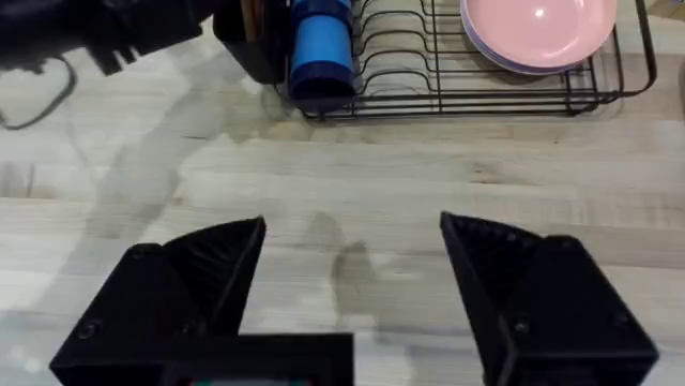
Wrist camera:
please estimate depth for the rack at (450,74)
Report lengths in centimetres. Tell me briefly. Around 51 centimeters.
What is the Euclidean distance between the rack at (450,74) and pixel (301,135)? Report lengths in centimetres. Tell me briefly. I get 21 centimeters.
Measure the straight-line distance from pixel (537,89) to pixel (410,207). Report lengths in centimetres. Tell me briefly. Somewhere around 23 centimeters.
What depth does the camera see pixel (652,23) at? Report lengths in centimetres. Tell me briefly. Around 51 centimeters.
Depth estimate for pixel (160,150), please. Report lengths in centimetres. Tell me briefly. The camera is 51 centimeters from pixel (160,150).
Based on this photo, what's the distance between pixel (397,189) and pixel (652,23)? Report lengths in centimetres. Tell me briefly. They're about 40 centimeters apart.
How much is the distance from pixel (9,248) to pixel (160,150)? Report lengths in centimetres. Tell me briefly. It's about 22 centimeters.
